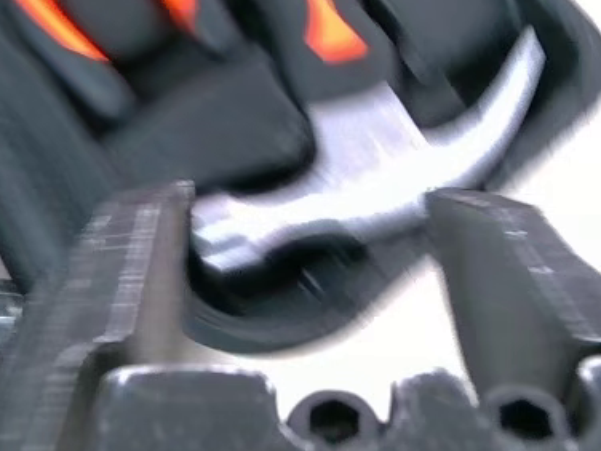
depth offset the spot at x=312, y=114 relative to the spot at x=35, y=330:
9.1 cm.
camera depth of the spot at x=112, y=95:
16.1 cm.
nearest to cam (the spot at x=473, y=199|the spot at x=358, y=207):
The spot at x=473, y=199.
